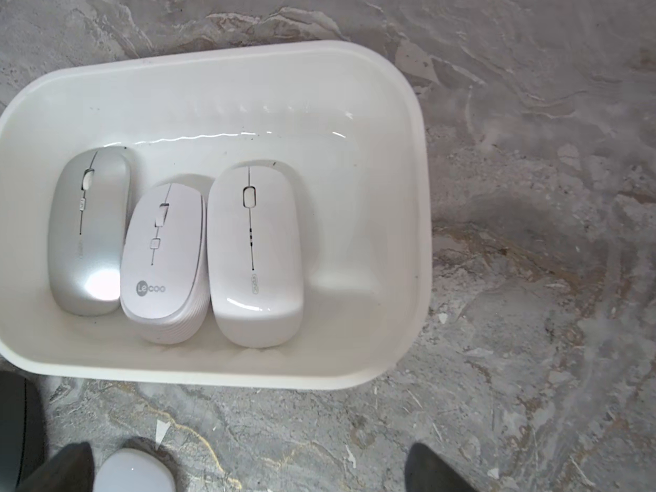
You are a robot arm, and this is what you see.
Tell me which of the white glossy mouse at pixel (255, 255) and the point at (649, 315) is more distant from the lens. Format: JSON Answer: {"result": "point at (649, 315)"}
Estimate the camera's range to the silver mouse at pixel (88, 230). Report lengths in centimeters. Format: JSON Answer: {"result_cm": 21.3}
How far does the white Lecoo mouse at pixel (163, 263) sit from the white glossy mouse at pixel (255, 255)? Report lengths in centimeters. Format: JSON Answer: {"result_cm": 5.8}
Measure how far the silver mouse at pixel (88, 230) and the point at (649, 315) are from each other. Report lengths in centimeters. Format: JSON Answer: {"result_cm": 34.9}
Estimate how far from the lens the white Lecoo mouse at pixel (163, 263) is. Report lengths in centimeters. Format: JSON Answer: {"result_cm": 20.3}
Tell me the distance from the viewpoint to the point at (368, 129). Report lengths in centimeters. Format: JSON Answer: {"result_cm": 22.7}
